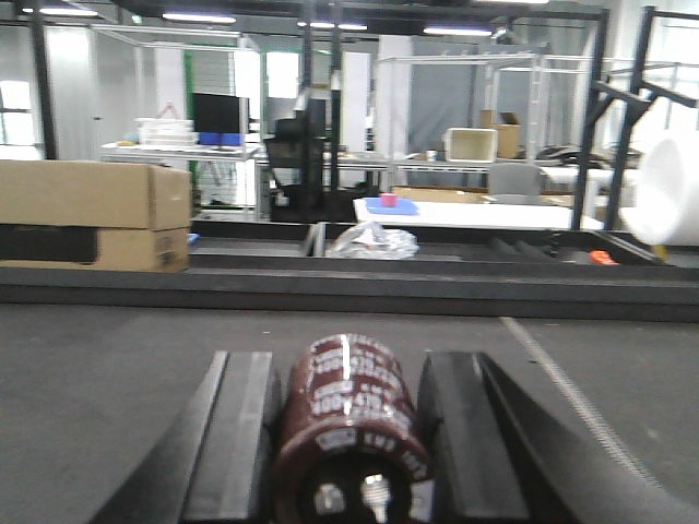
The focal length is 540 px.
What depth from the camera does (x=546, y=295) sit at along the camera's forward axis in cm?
112.0

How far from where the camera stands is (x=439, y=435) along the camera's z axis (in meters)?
0.092

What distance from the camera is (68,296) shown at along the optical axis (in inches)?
41.08

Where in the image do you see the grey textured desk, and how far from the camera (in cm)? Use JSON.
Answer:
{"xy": [99, 372], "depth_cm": 83.5}

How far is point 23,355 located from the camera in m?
0.879

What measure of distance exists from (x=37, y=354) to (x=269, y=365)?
3.049 ft

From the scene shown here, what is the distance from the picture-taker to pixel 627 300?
112.4 cm

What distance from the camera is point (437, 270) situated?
1223mm

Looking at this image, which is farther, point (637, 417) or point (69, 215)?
point (69, 215)

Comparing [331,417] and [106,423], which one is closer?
[331,417]

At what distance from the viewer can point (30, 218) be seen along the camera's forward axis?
97.5cm

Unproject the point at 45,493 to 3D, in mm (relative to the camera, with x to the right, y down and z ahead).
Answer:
(-322, 265, 579)

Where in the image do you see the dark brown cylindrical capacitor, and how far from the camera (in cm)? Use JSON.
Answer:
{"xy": [352, 419], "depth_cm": 9.6}

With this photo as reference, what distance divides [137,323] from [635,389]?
84.8 cm

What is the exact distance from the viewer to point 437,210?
7.683 ft

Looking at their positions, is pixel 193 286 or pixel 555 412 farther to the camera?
pixel 193 286

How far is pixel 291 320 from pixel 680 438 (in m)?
0.650

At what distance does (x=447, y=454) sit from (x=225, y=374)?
0.045 m

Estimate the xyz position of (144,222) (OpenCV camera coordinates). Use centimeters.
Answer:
(-38.2, -4.3, 101.9)
